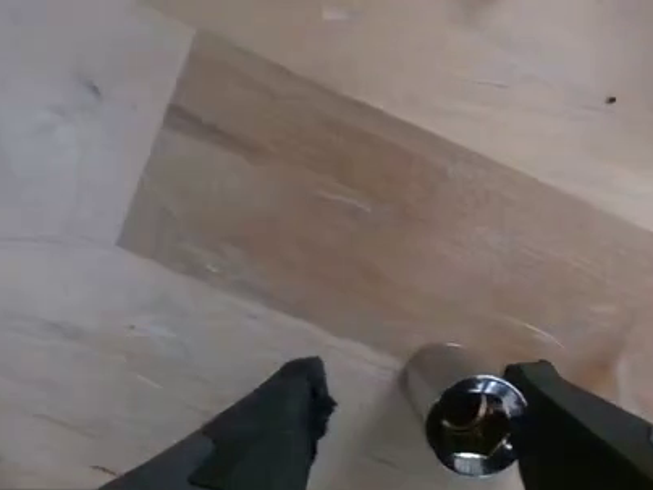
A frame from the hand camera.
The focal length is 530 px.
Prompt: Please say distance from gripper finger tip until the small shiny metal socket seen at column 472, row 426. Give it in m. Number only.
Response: 0.026

